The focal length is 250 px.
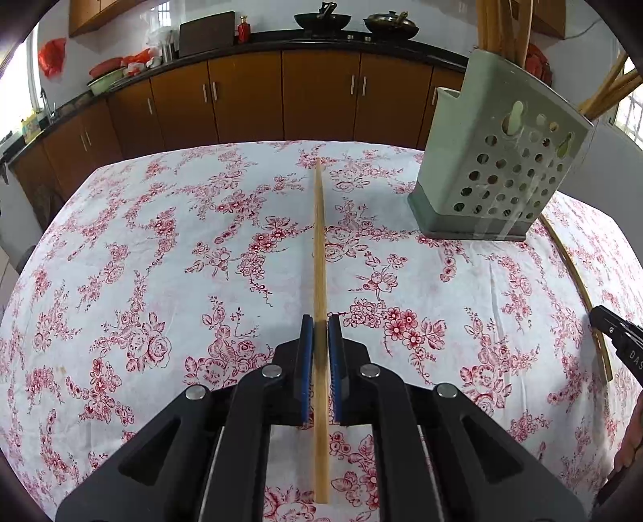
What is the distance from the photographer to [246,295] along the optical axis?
0.445 feet

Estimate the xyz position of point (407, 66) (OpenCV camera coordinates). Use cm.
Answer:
(41.0, -92.2, 85.1)

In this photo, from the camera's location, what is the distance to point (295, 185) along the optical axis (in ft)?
0.661

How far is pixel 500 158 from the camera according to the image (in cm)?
11.6

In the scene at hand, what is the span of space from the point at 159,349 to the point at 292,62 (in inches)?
47.92

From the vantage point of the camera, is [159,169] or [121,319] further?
[159,169]

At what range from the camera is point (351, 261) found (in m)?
0.154

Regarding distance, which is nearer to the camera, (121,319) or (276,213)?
(121,319)

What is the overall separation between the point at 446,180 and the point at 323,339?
0.404 feet

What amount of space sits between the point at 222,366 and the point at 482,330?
0.148 m

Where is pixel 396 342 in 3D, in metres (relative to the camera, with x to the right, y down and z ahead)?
(0.039, 0.043, 0.121)

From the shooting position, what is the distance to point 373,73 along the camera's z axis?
898 millimetres

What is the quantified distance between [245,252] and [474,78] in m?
0.173

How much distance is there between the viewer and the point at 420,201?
18.1 cm

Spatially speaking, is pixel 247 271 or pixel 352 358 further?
pixel 247 271

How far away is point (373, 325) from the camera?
0.127 metres

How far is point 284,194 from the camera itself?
0.194 metres

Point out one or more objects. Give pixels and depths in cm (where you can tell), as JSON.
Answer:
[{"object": "counter", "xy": [268, 42]}, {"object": "long wooden chopstick", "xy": [319, 240], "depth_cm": 16.1}, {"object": "pale green perforated utensil holder", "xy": [494, 160], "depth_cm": 11.8}]
